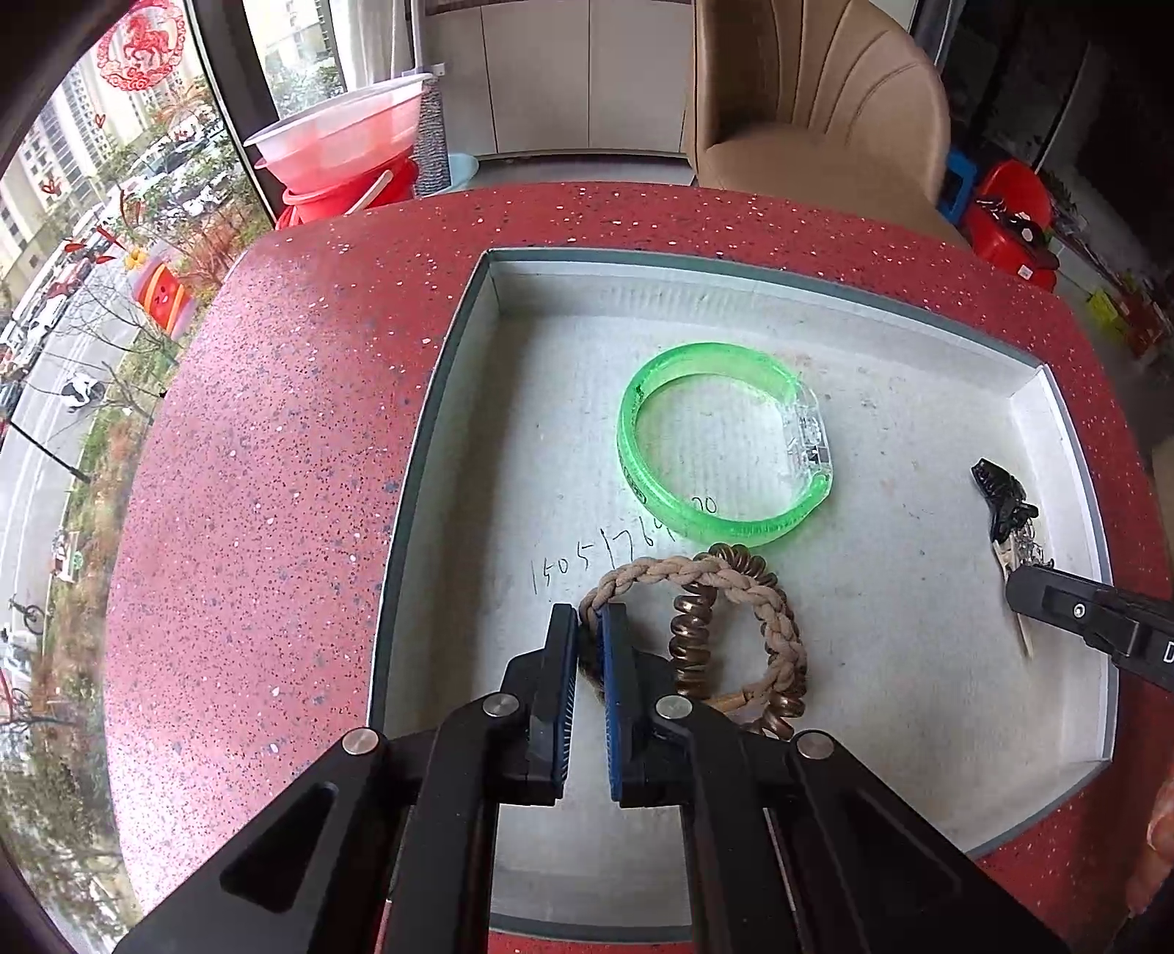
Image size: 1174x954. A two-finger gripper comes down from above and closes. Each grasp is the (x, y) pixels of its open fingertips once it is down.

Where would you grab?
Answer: [[611, 390], [834, 508]]

